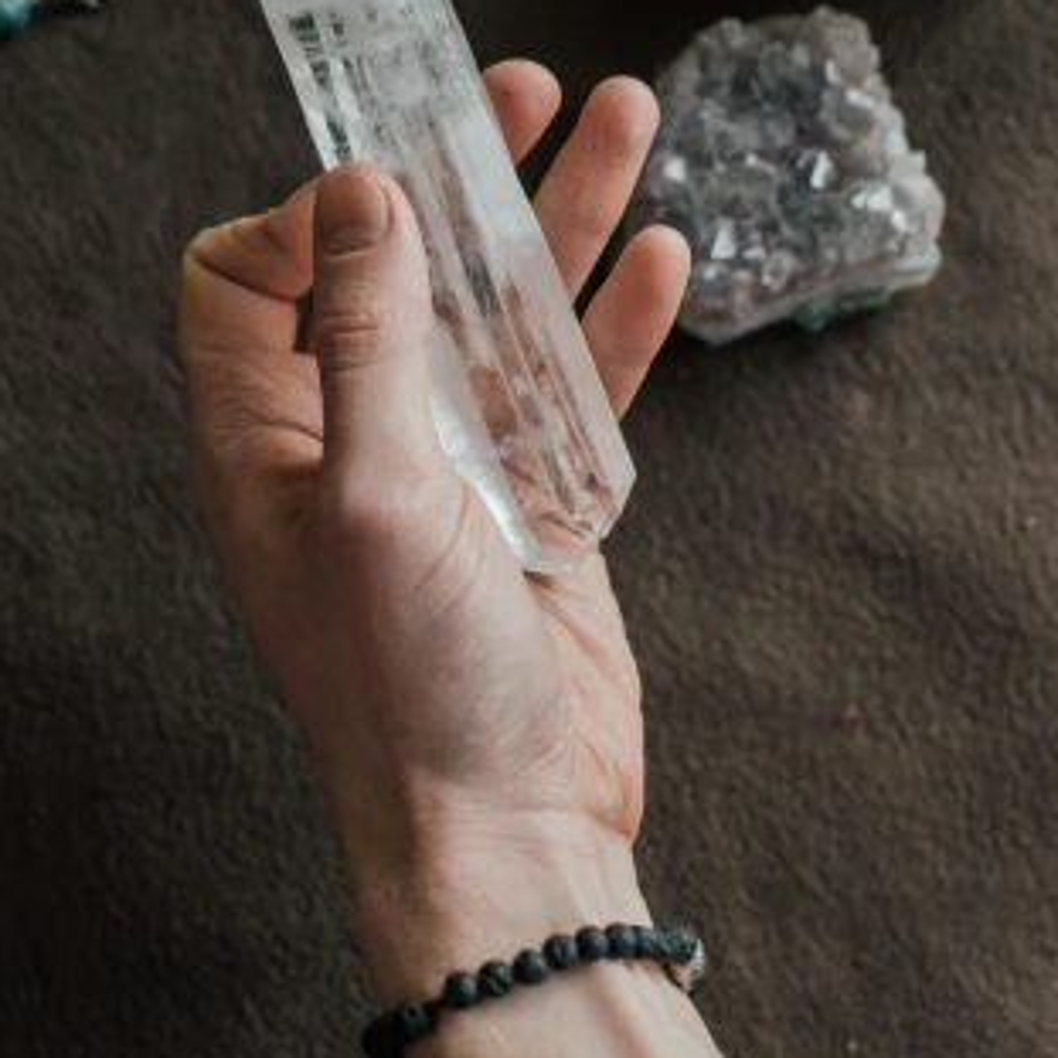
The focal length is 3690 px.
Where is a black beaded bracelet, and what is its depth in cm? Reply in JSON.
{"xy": [532, 978], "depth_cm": 66.1}
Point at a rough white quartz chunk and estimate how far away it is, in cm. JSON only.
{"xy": [467, 226], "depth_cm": 69.0}
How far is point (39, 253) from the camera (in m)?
0.814
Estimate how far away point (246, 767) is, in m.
0.778
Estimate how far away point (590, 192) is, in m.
0.748
